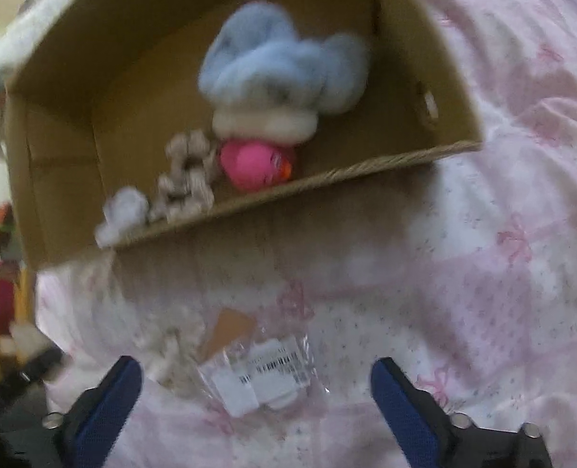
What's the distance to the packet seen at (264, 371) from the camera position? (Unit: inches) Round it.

6

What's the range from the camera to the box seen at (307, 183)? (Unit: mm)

92

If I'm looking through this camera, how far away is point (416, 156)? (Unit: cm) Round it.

8

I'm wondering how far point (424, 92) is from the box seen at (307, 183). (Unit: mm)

81

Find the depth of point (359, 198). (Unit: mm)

154

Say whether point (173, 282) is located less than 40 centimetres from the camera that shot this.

yes

